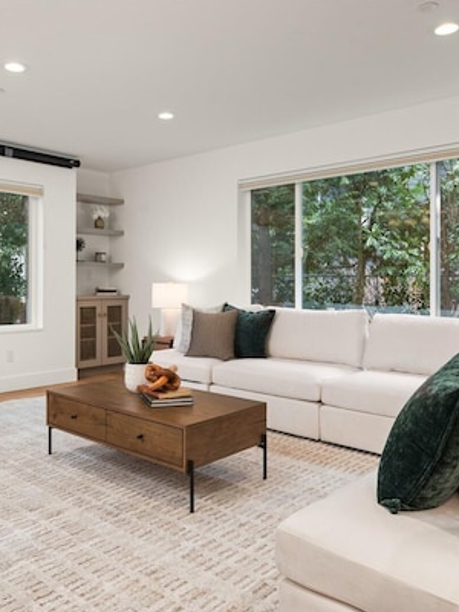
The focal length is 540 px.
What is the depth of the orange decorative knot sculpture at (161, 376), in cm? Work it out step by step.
Edges: (137, 386), (180, 386)
Real span ≈ 24.5 cm
Span in the image = 180 − 137 = 43 px
Distance from the camera = focal length × real span / span in the image = 540 × 24.5 / 43 = 307.7 cm
